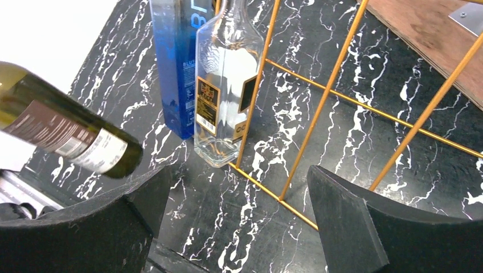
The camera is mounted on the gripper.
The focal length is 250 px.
how far ahead of the gripper tips is the bottle seen at (x=44, y=119) along its axis
Report lengths in centimeters. Just the number.
11.8
Which way should the end effector shift to line up with the brown wooden board seen at (x=416, y=19), left or right?
right
Figure out whether the bottle seen at (x=44, y=119) lies left or right of the hand.
left
Report the depth value at the brown wooden board seen at (x=416, y=19). Report lengths in centimeters. Just the number.
37.3
